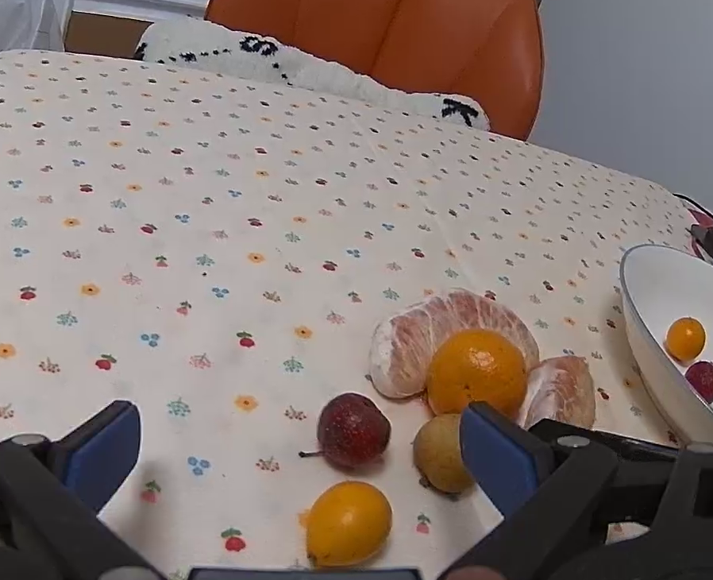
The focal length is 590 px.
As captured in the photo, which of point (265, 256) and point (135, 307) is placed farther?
point (265, 256)

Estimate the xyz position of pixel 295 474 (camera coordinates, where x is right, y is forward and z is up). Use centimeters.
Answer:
(-1.9, 18.5, -6.0)

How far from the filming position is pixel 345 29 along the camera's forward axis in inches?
30.82

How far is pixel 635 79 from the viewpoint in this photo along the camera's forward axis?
1271 millimetres

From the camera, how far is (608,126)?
4.467 ft

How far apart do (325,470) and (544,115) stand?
1631mm

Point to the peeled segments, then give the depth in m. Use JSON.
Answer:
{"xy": [562, 389], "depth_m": 0.231}

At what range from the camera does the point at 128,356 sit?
0.654ft

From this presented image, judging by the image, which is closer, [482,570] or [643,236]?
[482,570]

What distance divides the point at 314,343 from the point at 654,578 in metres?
0.188

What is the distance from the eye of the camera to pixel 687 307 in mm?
350

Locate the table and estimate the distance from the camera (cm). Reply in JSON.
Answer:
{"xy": [149, 214], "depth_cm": 27.1}

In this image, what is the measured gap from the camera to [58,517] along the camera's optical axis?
0.228 feet

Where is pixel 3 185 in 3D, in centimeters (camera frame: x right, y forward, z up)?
(-17.2, 25.0, 5.1)

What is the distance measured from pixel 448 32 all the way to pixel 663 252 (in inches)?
20.77

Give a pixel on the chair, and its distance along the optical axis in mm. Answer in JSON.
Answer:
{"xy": [388, 17], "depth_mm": 783}

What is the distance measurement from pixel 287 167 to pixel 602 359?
0.215m

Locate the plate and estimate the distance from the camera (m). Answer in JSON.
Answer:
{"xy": [659, 350], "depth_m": 0.245}

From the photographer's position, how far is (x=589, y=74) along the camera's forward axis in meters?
1.434

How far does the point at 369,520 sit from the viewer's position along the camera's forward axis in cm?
15.8

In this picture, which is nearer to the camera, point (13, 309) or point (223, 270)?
point (13, 309)
